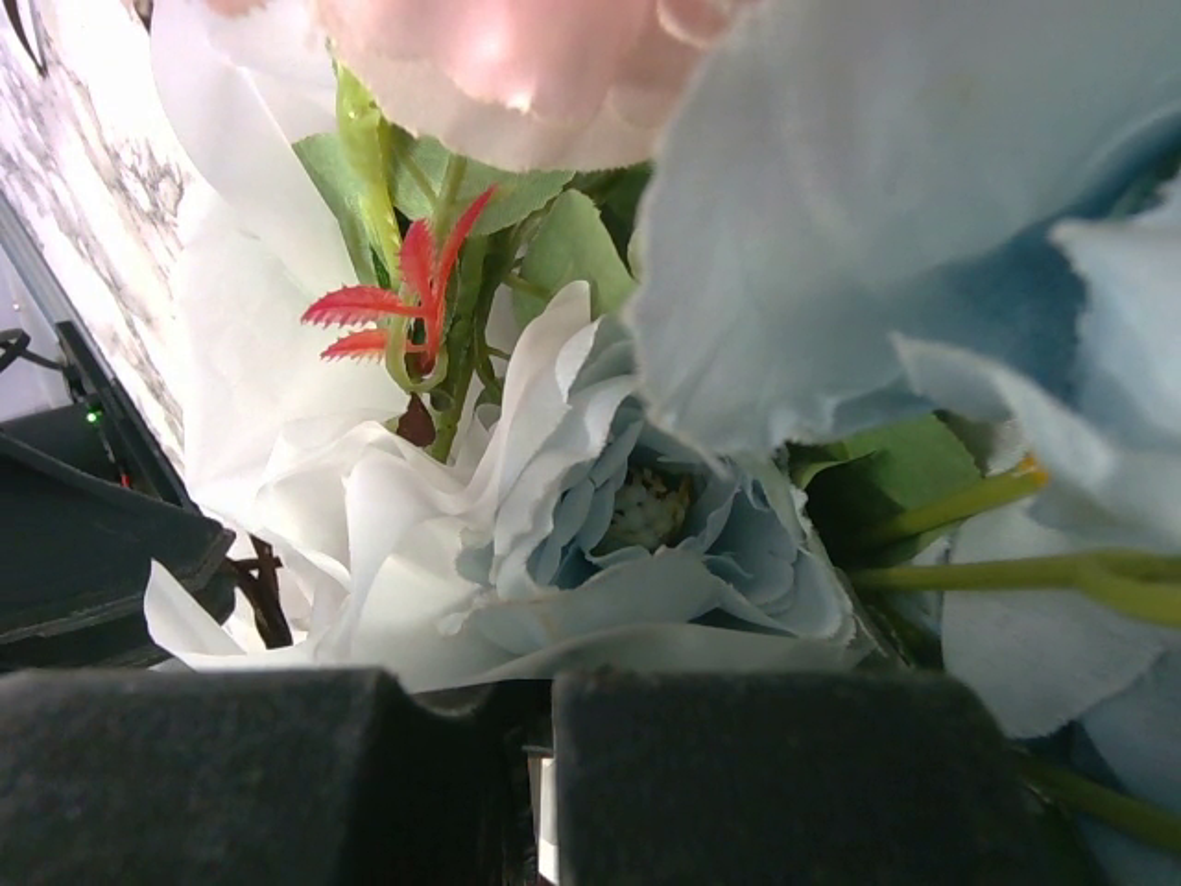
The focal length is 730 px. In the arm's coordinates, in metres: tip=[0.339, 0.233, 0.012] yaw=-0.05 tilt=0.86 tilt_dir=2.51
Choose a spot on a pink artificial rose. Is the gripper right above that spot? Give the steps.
Pink artificial rose: pixel (523, 83)
Spot straight below the gripper: (586, 532)
Gap right in the picture ~ 0.048 m, ignoring height (the point only appears left of the landing spot because of the viewpoint)
Gap up in the picture ~ 0.082 m
Picture right, in the arm's axes = (cos(yaw), sin(yaw)) = (cos(-0.05), sin(-0.05)) = (0.999, -0.050)
Picture up, in the arm's axes = (-sin(yaw), cos(yaw)) = (0.050, 0.999)
Move = gap right * picture right + gap up * picture up = 0.048 * (0.999, -0.050) + 0.082 * (0.050, 0.999) = (0.052, 0.080) m
Target = tip + move = (0.339, 0.233) + (0.052, 0.080) = (0.391, 0.313) m
Distance to move = sqrt(0.052**2 + 0.080**2) = 0.095 m
Lined up (within 0.02 m)? 0.095 >= 0.02, so no
